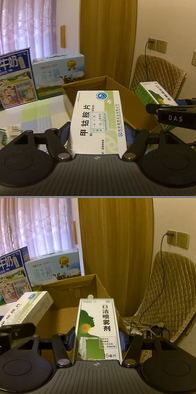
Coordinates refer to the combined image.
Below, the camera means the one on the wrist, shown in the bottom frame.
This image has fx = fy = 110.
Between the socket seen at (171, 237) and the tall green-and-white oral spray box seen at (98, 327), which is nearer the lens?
the tall green-and-white oral spray box

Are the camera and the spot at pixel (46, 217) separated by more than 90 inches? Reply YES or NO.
NO

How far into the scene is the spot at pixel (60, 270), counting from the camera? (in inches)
20.2 inches

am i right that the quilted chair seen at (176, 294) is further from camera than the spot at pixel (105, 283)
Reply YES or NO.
NO

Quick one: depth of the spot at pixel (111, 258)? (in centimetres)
68.8 centimetres

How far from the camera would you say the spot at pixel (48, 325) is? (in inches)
14.6 inches

